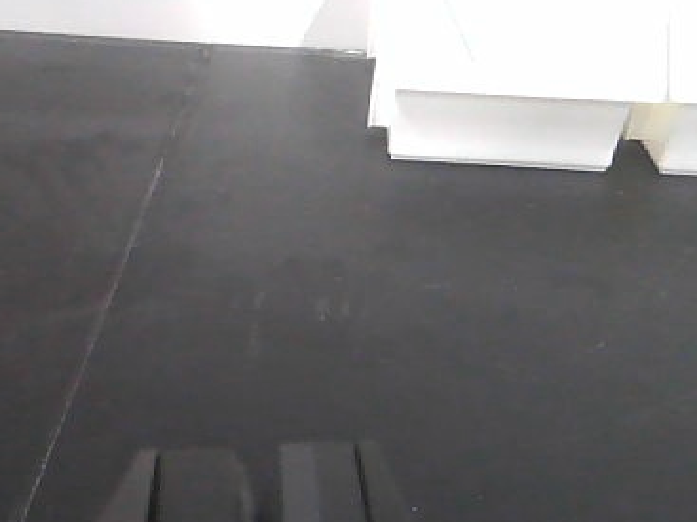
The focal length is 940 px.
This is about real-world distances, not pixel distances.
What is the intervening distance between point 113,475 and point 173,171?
25.4 cm

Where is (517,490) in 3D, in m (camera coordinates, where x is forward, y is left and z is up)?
(0.343, -0.060, -0.083)

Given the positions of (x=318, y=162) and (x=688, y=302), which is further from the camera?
(x=318, y=162)

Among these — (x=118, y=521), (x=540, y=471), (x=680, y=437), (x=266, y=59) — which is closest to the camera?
(x=118, y=521)

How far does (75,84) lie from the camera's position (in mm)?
653

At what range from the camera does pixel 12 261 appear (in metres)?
0.45

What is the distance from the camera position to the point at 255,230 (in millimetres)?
492

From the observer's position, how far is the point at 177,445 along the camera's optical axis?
34.6 centimetres

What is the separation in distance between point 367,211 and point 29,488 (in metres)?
0.26

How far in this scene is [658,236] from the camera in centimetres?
51.6

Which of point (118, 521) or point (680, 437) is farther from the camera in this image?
point (680, 437)

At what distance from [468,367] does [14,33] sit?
519 millimetres

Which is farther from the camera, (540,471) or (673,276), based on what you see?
(673,276)

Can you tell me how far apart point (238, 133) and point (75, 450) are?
0.996 ft

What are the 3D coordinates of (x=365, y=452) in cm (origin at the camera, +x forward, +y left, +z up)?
(10.8, -0.2, -2.2)

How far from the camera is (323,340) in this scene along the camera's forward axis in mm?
411

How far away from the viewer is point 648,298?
1.514ft

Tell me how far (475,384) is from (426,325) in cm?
4.4

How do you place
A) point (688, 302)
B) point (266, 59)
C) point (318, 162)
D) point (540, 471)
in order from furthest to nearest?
point (266, 59) → point (318, 162) → point (688, 302) → point (540, 471)

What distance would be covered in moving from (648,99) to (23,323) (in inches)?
13.88

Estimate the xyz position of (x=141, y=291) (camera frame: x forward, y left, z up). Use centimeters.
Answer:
(43.5, 9.8, -1.4)

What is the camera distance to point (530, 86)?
0.53m

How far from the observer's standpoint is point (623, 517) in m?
0.34
